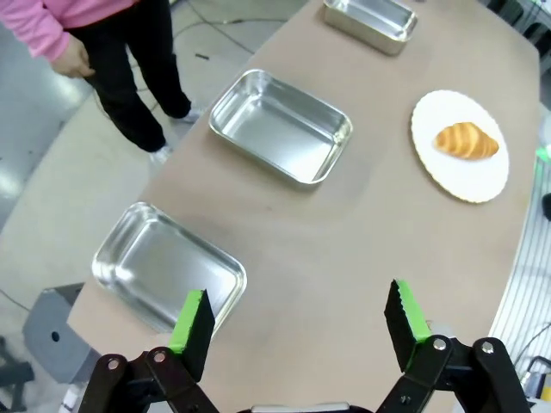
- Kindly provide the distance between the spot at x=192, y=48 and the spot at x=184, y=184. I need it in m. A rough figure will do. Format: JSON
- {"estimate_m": 1.50}
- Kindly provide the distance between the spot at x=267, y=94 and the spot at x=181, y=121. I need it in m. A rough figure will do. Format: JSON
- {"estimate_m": 1.13}
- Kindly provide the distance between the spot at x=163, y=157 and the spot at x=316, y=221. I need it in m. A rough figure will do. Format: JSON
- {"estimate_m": 1.11}
